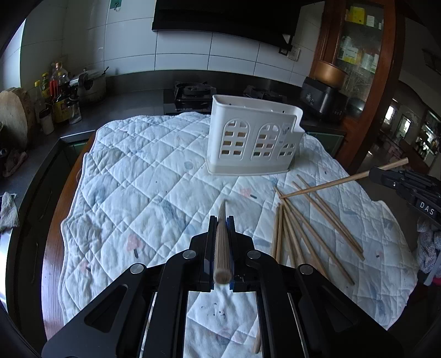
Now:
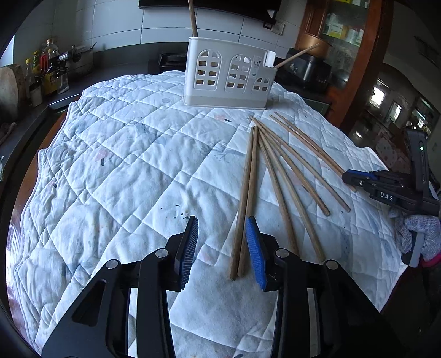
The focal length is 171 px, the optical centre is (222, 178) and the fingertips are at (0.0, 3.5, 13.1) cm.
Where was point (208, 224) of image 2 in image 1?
[240, 318]
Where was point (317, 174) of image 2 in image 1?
[331, 253]
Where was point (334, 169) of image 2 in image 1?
[347, 241]
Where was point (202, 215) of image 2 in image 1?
[235, 311]
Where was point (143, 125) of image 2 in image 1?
[169, 205]
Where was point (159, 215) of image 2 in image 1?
[201, 312]
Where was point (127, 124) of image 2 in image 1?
[152, 201]
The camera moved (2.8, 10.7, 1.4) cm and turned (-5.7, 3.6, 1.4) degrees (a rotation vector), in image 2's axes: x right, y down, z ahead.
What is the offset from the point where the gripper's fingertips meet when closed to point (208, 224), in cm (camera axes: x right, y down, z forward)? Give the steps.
Match in image 1: (240, 318)
Lens distortion: too large to triangulate
Depth ≈ 15.5 cm
Right of the camera ≈ -1.3 cm
Down from the camera ≈ 4.4 cm
Offset = (right, down, depth) - fingertips = (-1.3, 4.4, 15.5) - (0.0, 3.5, 13.1) = (-1.3, 0.9, 2.4) cm
Is that point where the fingertips would close? no
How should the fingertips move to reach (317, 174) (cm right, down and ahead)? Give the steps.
Match in image 1: (331, 253)
Lens distortion: too large to triangulate
Depth ≈ 23.5 cm
Right of the camera ≈ 14.7 cm
Down from the camera ≈ -0.6 cm
Offset = (right, down, depth) - fingertips = (14.7, -0.6, 23.5) - (0.0, 3.5, 13.1) = (14.7, -4.1, 10.4) cm
Is that point where the fingertips would close? no
